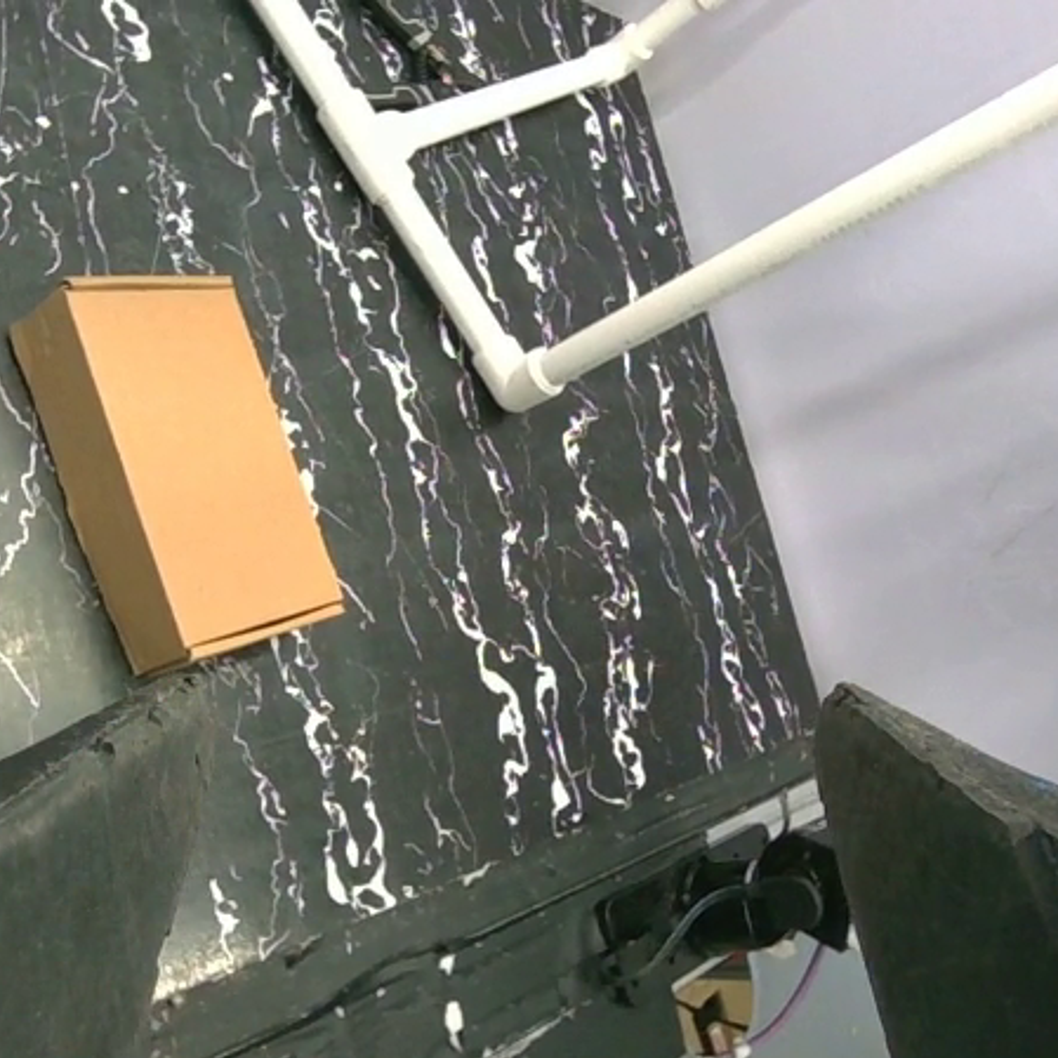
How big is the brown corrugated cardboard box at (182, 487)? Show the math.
Actual span ~ 18.3 cm
Endpoints: (108, 277), (238, 646)
Apparent span = sqrt((238 - 108)**2 + (646 - 277)**2) = 391 px
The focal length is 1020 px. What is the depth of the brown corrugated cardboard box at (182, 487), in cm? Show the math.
Depth = focal length * actual span / apparent span = 1020 * 18.3 / 391 = 47.7 cm
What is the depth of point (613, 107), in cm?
93.1
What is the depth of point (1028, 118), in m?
0.470
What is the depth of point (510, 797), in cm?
63.6
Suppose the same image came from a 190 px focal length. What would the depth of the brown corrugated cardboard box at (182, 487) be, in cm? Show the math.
Depth = focal length * actual span / apparent span = 190 * 18.3 / 391 = 8.9 cm
